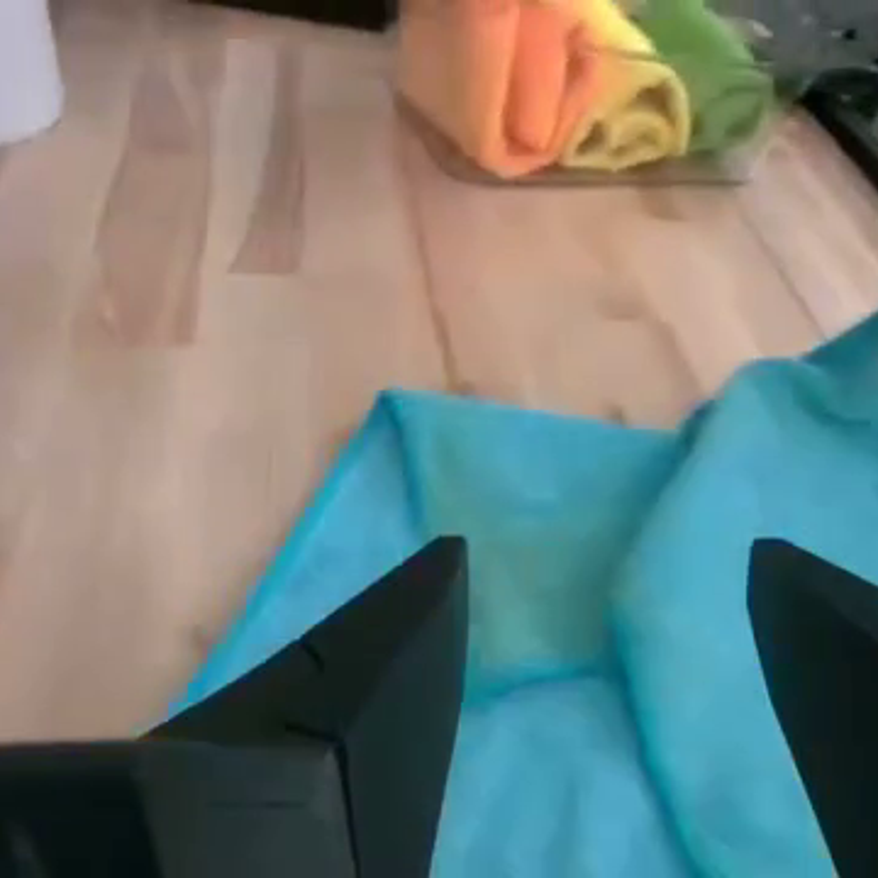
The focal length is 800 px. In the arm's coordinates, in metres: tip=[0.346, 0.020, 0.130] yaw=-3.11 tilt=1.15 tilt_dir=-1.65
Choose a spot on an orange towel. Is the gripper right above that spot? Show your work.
Orange towel: pixel (496, 64)
Where the gripper would land: (473, 866)
Gap right in the picture: about -0.026 m (measured parallel to the ground, though from here the point appears right of the landing spot)
Gap up in the picture: about 0.353 m
Picture right, in the arm's axes = (cos(yaw), sin(yaw)) = (cos(-3.11), sin(-3.11)) = (-1.000, -0.032)
Picture up, in the arm's axes = (-sin(yaw), cos(yaw)) = (0.032, -1.000)
Move = gap right * picture right + gap up * picture up = -0.026 * (-1.000, -0.032) + 0.353 * (0.032, -1.000) = (0.037, -0.352) m
Goal = tip + move = (0.346, 0.020) + (0.037, -0.352) = (0.383, -0.332) m
Distance to move = sqrt(0.037^2 + (-0.352)^2) = 0.354 m
Lined up (within 0.02 m)? 0.354 >= 0.02, so no
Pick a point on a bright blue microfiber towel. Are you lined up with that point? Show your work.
Bright blue microfiber towel: pixel (620, 535)
Where the gripper would land: (473, 866)
Gap right in the picture: about 0.047 m
Gap up in the picture: about 0.117 m
Picture right, in the arm's axes = (cos(yaw), sin(yaw)) = (cos(-3.11), sin(-3.11)) = (-1.000, -0.032)
Picture up, in the arm's axes = (-sin(yaw), cos(yaw)) = (0.032, -1.000)
Move = gap right * picture right + gap up * picture up = 0.047 * (-1.000, -0.032) + 0.117 * (0.032, -1.000) = (-0.043, -0.119) m
Goal = tip + move = (0.346, 0.020) + (-0.043, -0.119) = (0.303, -0.099) m
Distance to move = sqrt((-0.043)^2 + (-0.119)^2) = 0.127 m
Lined up (within 0.02 m)? 0.127 >= 0.02, so no
